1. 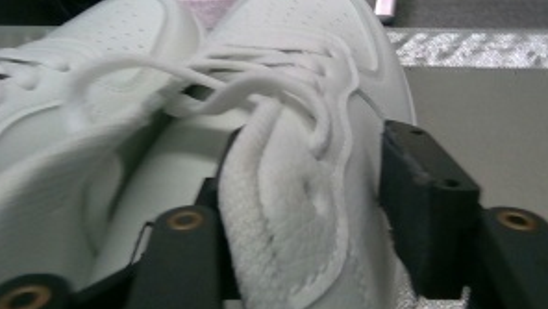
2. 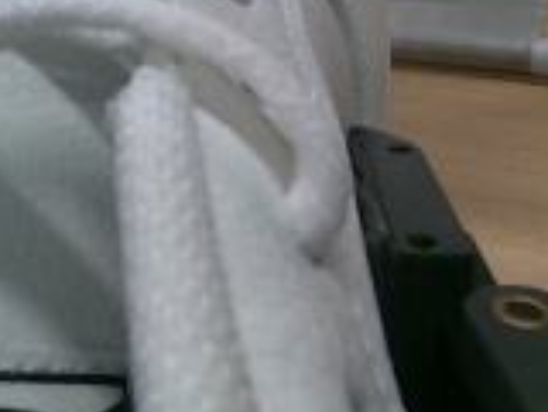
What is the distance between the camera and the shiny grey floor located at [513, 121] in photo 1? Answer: approx. 174 mm
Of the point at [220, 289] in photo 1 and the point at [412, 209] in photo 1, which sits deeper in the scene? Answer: the point at [412, 209] in photo 1
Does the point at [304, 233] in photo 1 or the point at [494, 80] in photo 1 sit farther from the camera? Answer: the point at [494, 80] in photo 1
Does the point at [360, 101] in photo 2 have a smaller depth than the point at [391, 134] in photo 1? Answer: no
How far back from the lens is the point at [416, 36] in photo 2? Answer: approx. 248 mm
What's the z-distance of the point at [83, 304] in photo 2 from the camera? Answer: approx. 95 mm
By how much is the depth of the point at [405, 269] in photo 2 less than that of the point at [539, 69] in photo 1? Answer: 104 mm
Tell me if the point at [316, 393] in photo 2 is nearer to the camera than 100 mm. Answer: yes
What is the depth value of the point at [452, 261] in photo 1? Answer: approx. 77 mm
